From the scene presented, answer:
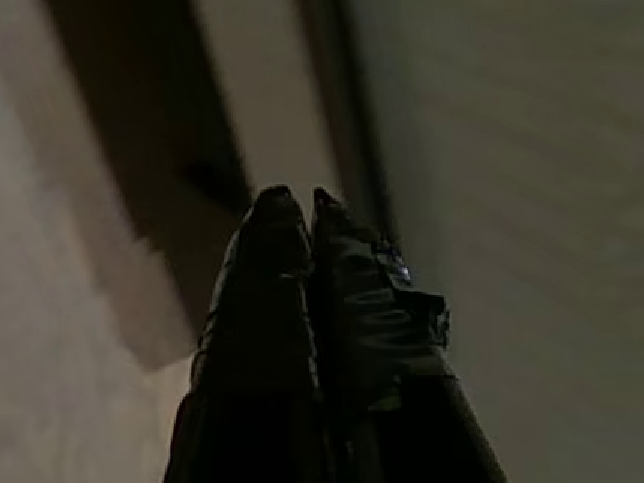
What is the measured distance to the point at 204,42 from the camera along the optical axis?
0.66 m

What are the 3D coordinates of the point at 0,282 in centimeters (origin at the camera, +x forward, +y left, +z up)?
(63.9, 21.9, -2.8)

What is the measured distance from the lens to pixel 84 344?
0.70 meters

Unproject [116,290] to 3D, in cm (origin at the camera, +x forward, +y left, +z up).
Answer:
(69.6, 15.2, -3.6)

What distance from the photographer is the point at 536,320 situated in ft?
1.27

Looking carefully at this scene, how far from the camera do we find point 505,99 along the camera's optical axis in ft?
1.10

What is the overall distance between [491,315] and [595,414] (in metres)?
0.06

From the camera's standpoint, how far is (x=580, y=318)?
36.3 centimetres

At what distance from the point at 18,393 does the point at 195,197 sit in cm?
19.2

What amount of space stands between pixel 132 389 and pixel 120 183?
17.2 centimetres

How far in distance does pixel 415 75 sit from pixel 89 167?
0.33m

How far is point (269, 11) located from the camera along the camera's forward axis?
17.51 inches

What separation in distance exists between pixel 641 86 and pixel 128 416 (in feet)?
1.81

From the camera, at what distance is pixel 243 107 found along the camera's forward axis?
1.747 ft

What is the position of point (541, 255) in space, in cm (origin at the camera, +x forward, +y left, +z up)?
(36.4, -7.8, -0.6)

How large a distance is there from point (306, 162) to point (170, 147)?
21.7cm

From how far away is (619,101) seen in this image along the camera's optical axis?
0.29 meters

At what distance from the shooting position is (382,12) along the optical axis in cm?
37.2
